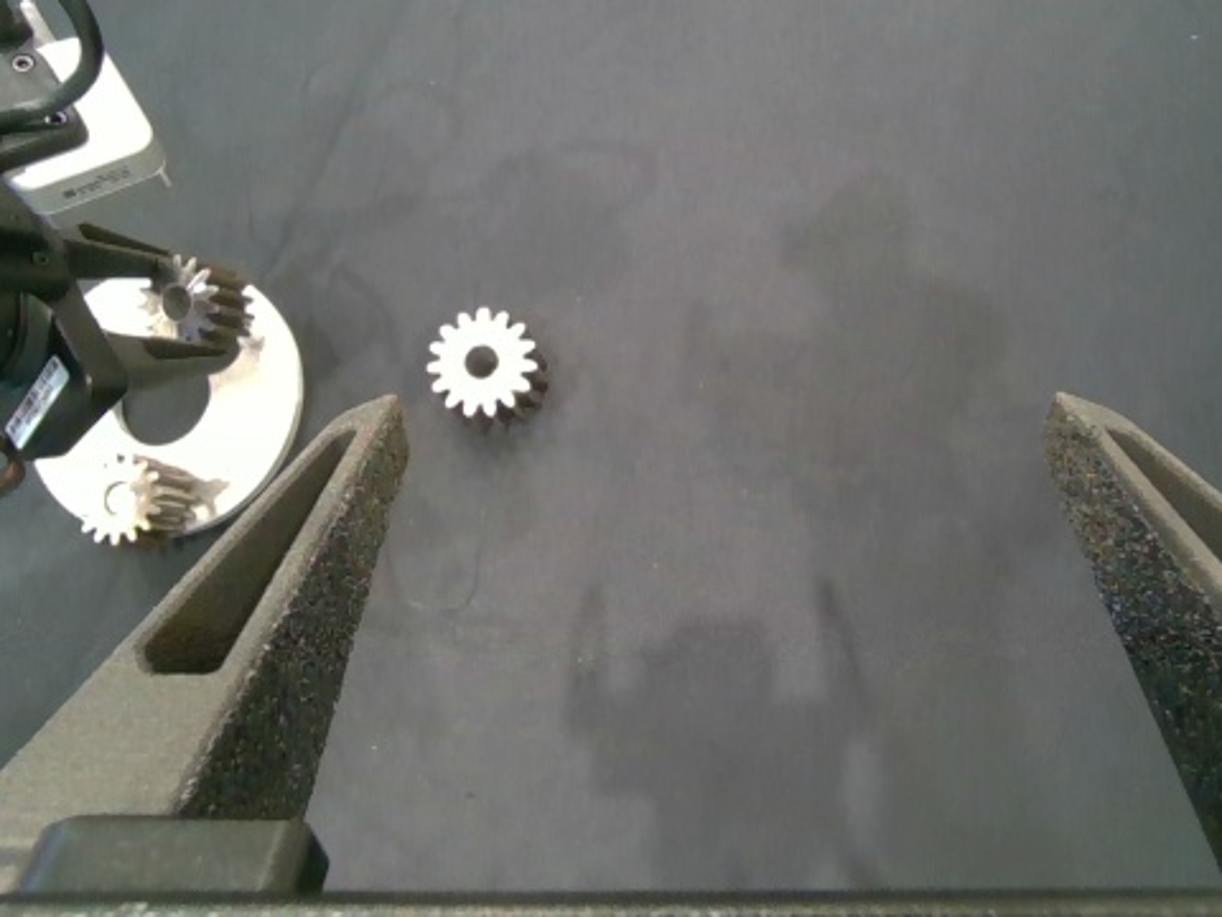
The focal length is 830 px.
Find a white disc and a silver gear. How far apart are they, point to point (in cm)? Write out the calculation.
White disc: at (232, 449), depth ≈ 39.5 cm
Silver gear: at (141, 510), depth ≈ 36.6 cm
Difference in the image plane ≈ 3.8 cm
Depth difference = 39.5 − 36.6 = 2.9 cm
Total distance = √(difference in the image plane² + depth difference²) = √(3.8² + 2.9²) = 4.8 cm
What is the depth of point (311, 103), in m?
0.432
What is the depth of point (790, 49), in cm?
41.8
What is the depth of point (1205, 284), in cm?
38.5
